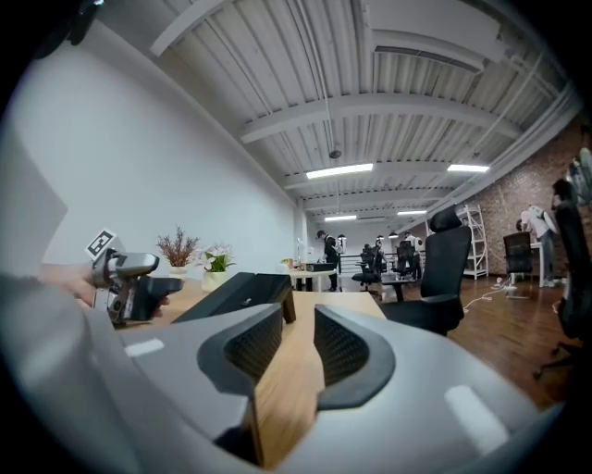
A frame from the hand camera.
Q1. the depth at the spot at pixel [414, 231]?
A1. 4.16 meters

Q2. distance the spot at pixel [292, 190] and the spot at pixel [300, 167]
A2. 0.97 meters

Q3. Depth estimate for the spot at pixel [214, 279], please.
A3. 0.45 meters

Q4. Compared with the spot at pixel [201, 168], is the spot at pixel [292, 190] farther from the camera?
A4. yep

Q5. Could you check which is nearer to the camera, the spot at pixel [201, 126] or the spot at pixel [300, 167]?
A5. the spot at pixel [201, 126]

